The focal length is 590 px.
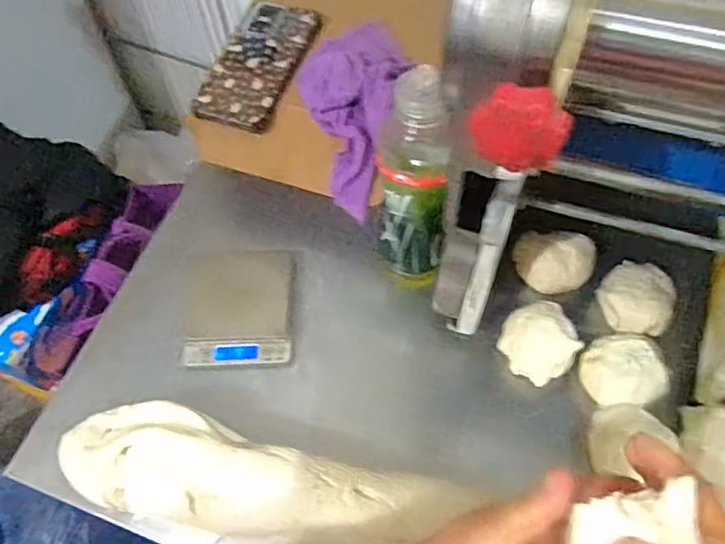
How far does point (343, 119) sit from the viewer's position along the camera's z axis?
0.592 m

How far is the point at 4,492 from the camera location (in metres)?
0.867

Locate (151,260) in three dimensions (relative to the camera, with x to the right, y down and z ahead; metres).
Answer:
(-0.226, -0.009, 0.632)

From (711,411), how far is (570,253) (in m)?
0.183

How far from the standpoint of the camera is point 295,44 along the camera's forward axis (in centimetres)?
65.9

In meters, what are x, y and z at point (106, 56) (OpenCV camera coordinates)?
(-0.516, -0.425, 1.242)

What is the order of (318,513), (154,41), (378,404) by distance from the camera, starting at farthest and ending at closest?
(154,41) → (378,404) → (318,513)

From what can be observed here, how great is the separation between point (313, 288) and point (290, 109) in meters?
0.187

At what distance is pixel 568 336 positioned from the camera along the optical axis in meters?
0.532

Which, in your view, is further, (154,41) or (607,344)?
(154,41)

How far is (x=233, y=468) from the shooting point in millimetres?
455

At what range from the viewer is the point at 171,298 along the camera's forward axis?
1.985 feet

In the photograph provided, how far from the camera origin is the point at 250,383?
55.9cm

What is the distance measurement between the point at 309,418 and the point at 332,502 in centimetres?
11.0

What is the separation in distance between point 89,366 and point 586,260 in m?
0.493

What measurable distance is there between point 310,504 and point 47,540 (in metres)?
0.647

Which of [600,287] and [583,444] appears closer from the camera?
[583,444]

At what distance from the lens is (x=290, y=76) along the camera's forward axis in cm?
64.2

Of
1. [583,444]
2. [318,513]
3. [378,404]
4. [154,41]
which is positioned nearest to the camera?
[318,513]

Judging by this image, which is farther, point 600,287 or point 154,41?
point 154,41

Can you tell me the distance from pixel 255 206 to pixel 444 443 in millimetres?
326

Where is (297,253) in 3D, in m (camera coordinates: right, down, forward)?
(-0.070, -0.017, 0.632)

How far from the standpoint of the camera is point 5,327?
875 mm
